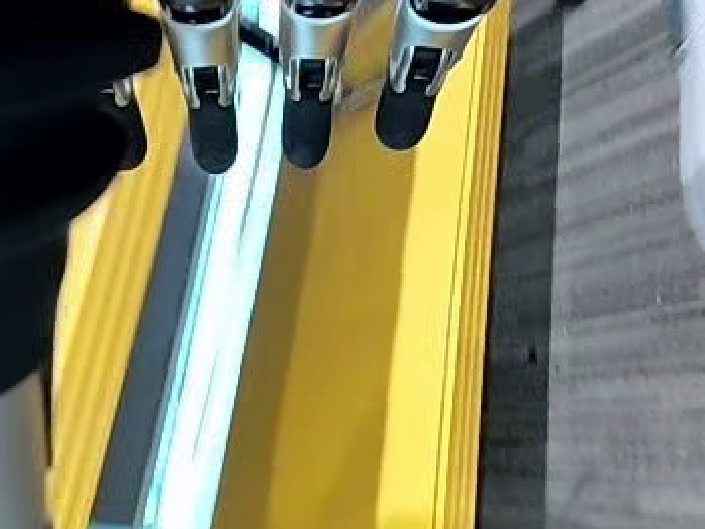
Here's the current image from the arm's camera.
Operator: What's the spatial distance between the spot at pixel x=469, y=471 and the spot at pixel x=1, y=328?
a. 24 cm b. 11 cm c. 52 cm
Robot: c
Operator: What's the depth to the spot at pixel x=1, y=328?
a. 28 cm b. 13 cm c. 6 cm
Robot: c
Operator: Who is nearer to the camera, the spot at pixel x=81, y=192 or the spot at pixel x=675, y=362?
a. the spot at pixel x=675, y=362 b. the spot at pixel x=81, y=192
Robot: b
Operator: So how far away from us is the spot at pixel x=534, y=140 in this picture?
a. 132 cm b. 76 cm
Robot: b
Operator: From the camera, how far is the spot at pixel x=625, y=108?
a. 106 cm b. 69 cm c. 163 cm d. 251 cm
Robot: b
